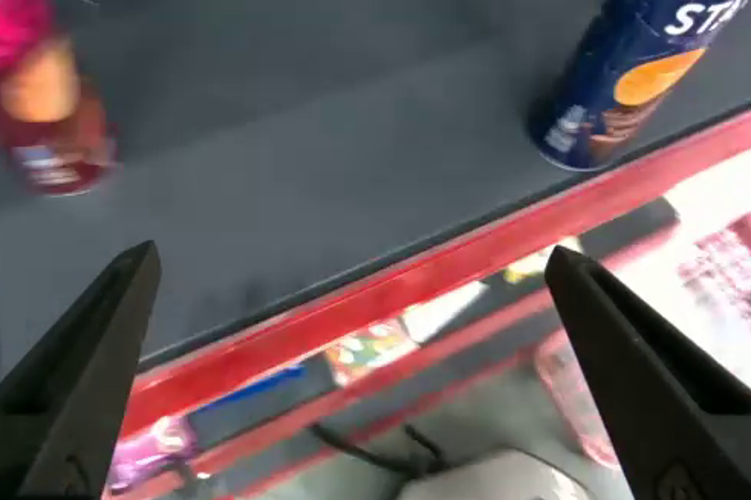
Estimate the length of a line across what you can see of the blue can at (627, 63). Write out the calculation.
Real span ≈ 5.5 cm
Opposite edges: (588, 31), (664, 94)
Apparent span = √((664 - 588)² + (94 - 31)²) = 99 px
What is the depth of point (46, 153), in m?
0.288
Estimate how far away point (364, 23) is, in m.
0.385
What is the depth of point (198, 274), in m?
0.308
